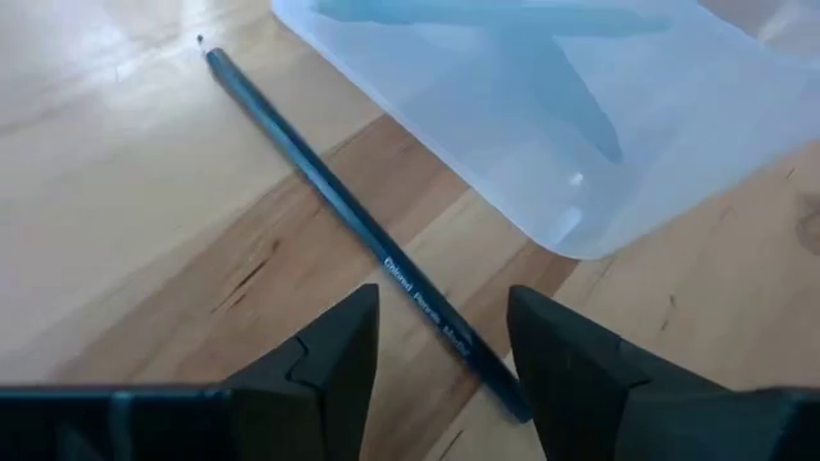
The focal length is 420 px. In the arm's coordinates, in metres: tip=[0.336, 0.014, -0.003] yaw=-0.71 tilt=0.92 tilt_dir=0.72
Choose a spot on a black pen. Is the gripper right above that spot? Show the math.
Black pen: pixel (484, 364)
Where the gripper would land: (438, 325)
Error right in the picture ≈ 0.013 m
Error up in the picture ≈ -0.011 m
Picture right, in the arm's axes = (cos(yaw), sin(yaw)) = (cos(-0.71), sin(-0.71)) = (0.758, -0.652)
Picture up, in the arm's axes = (-sin(yaw), cos(yaw)) = (0.652, 0.758)
Move = error right · picture right + error up · picture up = 0.013 · (0.758, -0.652) + (-0.011) · (0.652, 0.758) = (0.003, -0.017) m
Target = tip + move = (0.336, 0.014) + (0.003, -0.017) = (0.339, -0.003) m
Distance to move = √(0.003² + (-0.017)²) = 0.017 m
Lined up (within 0.02 m)? 0.017 < 0.02, so yes
